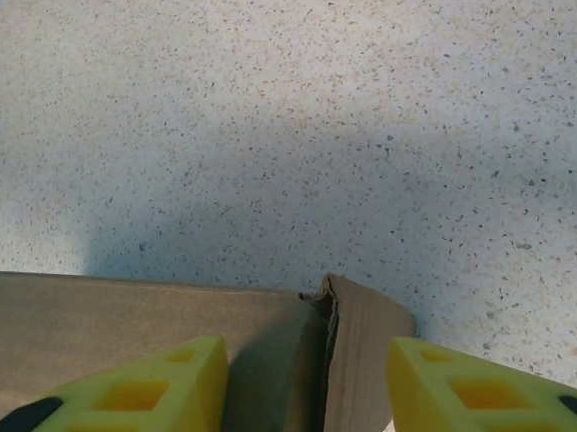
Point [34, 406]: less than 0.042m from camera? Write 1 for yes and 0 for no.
0

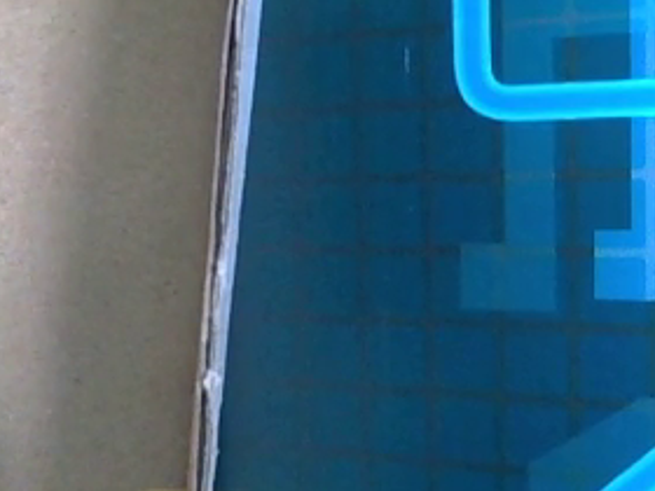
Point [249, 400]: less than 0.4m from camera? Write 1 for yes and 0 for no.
0

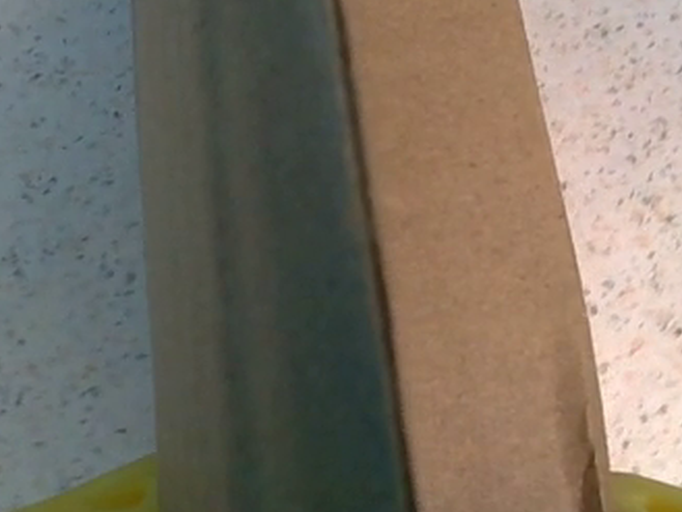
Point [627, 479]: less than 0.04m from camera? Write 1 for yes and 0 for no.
0

